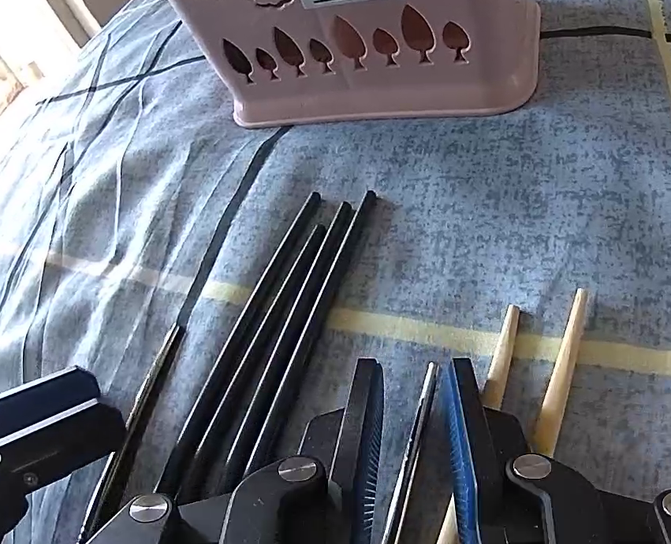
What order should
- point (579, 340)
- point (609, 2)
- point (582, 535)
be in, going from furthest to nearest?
point (609, 2), point (579, 340), point (582, 535)

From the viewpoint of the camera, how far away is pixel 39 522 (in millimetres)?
155

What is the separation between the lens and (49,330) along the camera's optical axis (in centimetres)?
20.8

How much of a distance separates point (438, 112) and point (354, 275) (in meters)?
0.077

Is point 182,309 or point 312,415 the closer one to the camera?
point 312,415

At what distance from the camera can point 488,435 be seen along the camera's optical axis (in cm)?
8.7

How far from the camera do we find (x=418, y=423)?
0.407ft

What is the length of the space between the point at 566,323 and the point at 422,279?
46mm

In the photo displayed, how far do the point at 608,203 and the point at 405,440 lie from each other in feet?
0.310

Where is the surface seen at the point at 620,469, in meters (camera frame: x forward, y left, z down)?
(0.096, -0.067, 0.049)

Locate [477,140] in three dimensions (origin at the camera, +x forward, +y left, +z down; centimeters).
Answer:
(16.8, -5.1, -4.8)

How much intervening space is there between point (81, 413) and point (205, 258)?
0.079 metres

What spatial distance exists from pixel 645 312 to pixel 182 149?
0.709 ft

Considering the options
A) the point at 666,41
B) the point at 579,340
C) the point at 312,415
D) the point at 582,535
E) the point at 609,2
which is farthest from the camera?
the point at 609,2

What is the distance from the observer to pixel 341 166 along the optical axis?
187mm

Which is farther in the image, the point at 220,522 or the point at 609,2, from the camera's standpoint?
the point at 609,2

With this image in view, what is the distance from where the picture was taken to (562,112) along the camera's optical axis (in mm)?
159

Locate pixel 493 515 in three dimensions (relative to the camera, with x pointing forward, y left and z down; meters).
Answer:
(0.070, -0.024, 0.040)

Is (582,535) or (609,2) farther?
(609,2)

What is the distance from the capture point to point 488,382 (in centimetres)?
12.0

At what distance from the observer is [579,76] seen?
0.167 metres

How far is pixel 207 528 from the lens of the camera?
0.241 ft

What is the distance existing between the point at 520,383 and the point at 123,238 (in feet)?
0.610
